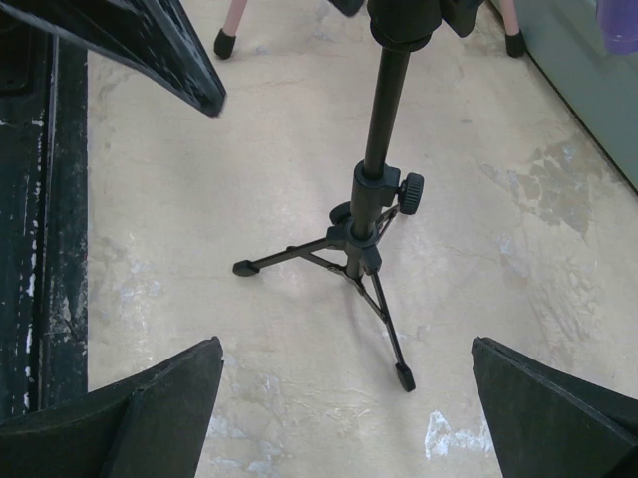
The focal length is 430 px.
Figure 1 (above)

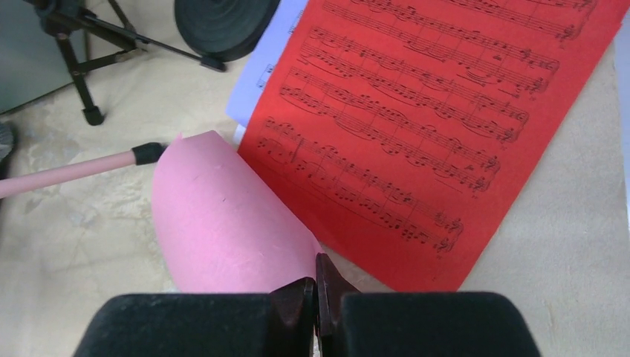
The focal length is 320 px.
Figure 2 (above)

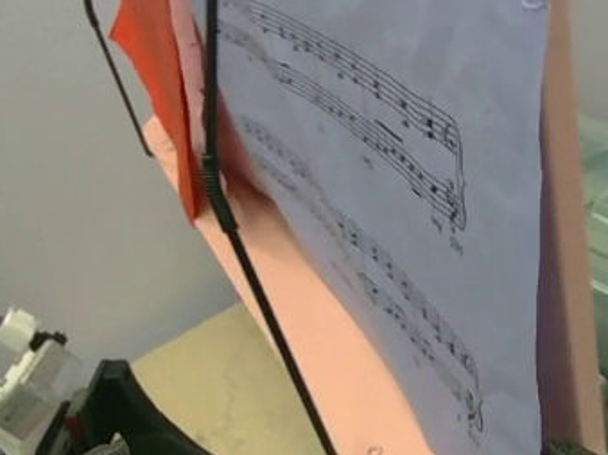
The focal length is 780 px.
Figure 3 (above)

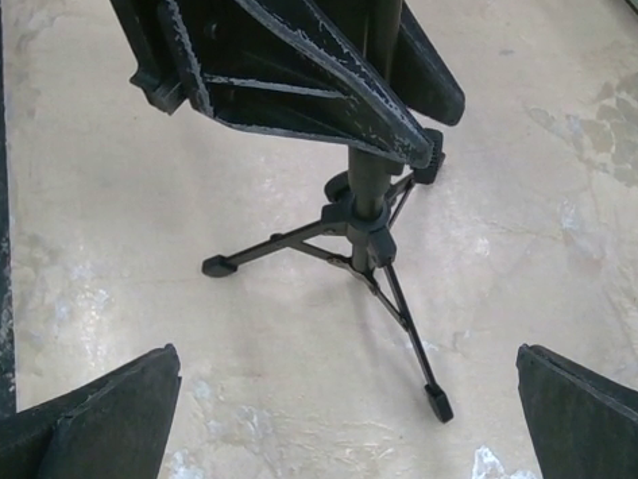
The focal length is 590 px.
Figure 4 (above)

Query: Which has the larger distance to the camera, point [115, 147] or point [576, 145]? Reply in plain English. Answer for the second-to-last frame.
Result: As for point [115, 147] and point [576, 145], the farther away is point [115, 147].
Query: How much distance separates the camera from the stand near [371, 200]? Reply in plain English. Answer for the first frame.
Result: Measured from the camera, the stand near [371, 200] is 231 mm away.
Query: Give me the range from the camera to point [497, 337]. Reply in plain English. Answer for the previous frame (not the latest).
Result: Looking through the camera, point [497, 337] is about 143 mm away.
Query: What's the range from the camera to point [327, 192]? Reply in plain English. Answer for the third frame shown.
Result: The z-distance from the camera to point [327, 192] is 224 mm.
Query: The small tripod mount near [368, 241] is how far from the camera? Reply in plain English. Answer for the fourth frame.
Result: Seen from the camera, the small tripod mount near [368, 241] lies at a depth of 283 mm.
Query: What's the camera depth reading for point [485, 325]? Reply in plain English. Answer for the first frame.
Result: The range from the camera to point [485, 325] is 347 mm.
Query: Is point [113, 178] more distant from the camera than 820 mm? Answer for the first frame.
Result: No.
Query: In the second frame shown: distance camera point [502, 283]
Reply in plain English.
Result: Looking through the camera, point [502, 283] is about 217 mm away.
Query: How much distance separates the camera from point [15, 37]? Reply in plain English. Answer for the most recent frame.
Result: Point [15, 37] is at a depth of 461 mm.
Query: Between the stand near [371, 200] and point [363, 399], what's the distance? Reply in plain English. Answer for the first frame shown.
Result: The actual distance between the stand near [371, 200] and point [363, 399] is close to 170 mm.
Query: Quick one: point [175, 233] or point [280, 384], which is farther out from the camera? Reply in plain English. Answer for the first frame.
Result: Between point [175, 233] and point [280, 384], the one that lies farther from the camera is point [175, 233].
